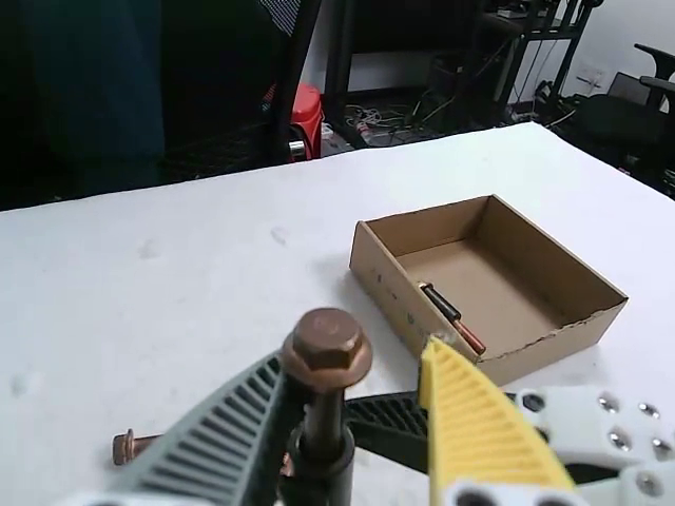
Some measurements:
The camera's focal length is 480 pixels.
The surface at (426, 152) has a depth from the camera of 738 millimetres.
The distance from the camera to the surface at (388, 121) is 2619 millimetres.
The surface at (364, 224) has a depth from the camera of 471 millimetres.
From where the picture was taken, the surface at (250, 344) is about 411 millimetres away.
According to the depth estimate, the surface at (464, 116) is 2489 millimetres from the camera.
